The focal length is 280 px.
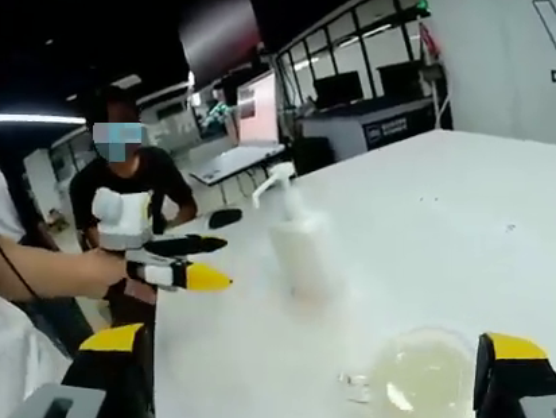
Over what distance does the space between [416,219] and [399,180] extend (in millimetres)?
241

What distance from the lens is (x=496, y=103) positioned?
189.4 cm

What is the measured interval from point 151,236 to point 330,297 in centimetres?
27.3

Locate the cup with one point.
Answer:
(413,380)

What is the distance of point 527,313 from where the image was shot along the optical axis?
22.3cm

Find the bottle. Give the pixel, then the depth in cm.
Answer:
(296,247), 39.1 cm

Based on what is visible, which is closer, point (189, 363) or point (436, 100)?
point (189, 363)

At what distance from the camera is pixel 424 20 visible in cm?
214.1

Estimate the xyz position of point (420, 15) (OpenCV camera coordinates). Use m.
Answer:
(1.529, -2.152, 2.309)

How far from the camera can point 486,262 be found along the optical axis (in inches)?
13.15

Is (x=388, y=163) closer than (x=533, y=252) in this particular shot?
No

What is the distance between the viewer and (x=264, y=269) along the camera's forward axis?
528mm

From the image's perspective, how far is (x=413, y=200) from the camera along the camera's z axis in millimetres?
597

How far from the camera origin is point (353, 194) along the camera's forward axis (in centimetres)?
73.1

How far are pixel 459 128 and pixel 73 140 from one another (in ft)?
19.60

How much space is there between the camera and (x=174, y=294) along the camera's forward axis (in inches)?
20.61

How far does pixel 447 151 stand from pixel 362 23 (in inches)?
127.87

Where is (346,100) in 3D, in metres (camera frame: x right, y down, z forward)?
(0.794, -1.281, 3.106)

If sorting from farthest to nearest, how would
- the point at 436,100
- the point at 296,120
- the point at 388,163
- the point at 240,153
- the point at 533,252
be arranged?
the point at 296,120 → the point at 436,100 → the point at 240,153 → the point at 388,163 → the point at 533,252
